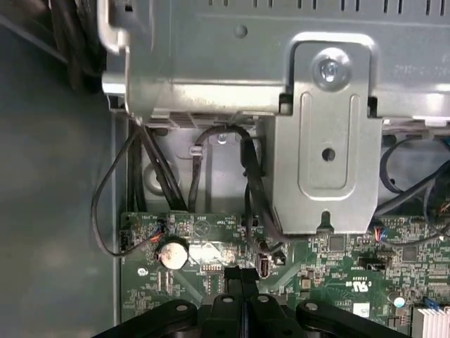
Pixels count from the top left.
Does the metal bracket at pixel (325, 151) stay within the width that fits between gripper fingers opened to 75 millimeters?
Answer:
yes
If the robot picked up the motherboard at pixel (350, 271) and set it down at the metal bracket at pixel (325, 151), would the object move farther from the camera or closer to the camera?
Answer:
closer
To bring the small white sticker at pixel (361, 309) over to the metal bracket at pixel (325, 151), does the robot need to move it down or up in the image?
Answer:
up
